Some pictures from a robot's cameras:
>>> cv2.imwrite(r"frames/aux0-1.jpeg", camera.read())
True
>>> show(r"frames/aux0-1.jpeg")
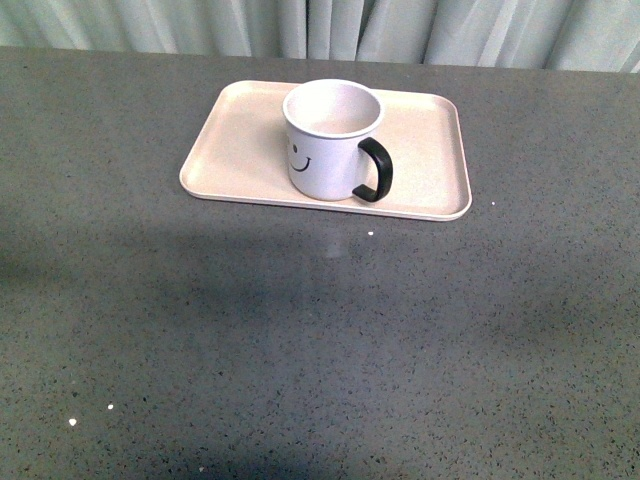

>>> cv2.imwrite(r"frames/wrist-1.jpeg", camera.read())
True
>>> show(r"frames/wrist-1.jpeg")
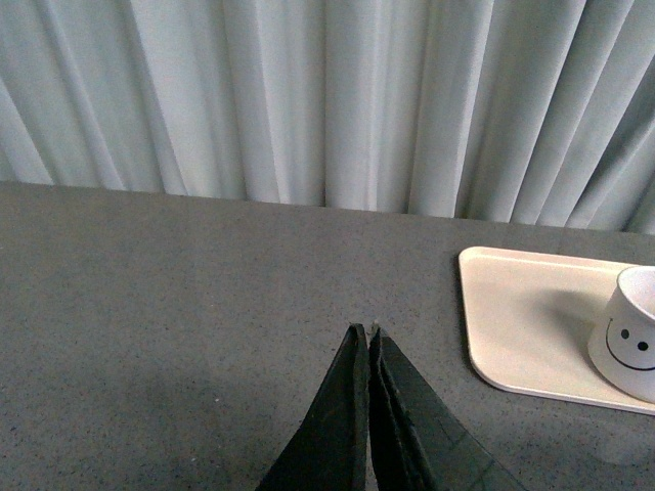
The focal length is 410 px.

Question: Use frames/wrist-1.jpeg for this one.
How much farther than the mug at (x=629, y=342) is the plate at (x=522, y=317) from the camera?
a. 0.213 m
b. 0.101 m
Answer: b

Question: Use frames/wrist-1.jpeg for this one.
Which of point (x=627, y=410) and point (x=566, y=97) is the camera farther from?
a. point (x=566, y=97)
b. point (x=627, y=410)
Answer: a

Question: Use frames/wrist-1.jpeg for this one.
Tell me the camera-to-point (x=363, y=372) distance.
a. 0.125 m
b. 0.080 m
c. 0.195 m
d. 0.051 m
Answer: b

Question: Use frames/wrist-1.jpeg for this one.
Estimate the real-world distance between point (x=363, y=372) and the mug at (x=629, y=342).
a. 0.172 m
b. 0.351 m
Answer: b

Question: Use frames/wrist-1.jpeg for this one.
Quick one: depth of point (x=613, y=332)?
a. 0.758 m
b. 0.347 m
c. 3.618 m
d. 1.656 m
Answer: b

